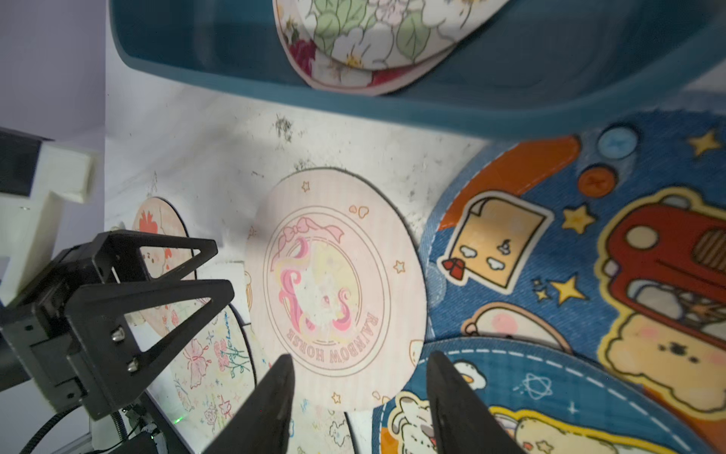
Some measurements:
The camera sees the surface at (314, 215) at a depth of 20.8 cm.
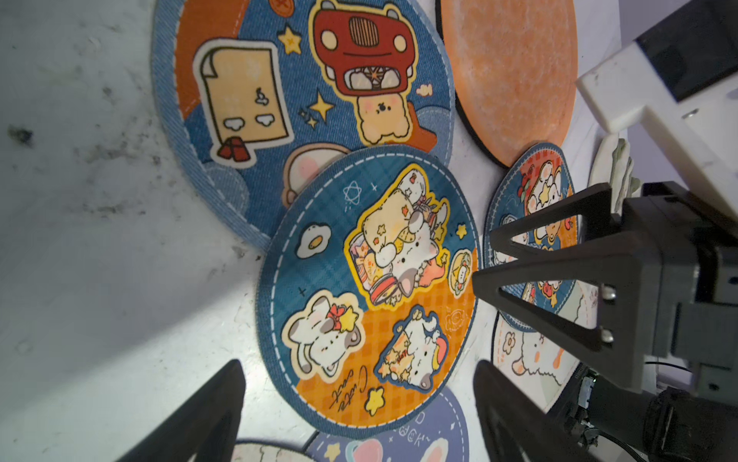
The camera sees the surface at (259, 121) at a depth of 13.1 cm.
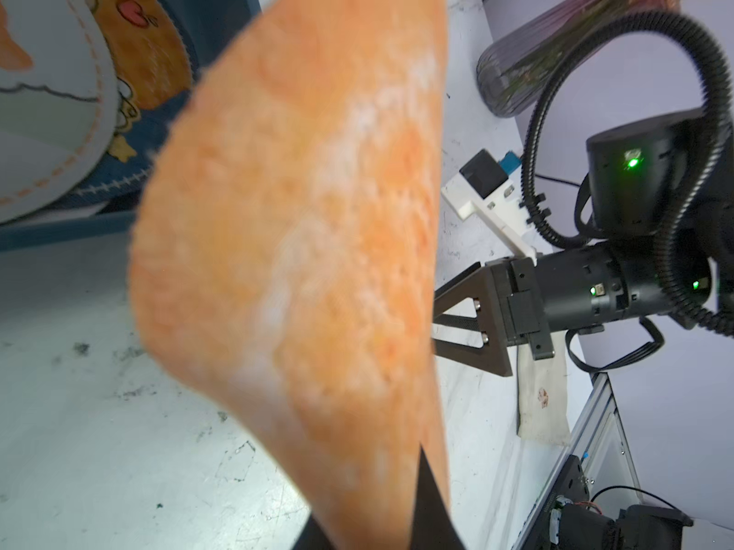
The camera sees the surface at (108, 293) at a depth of 18.2 cm.
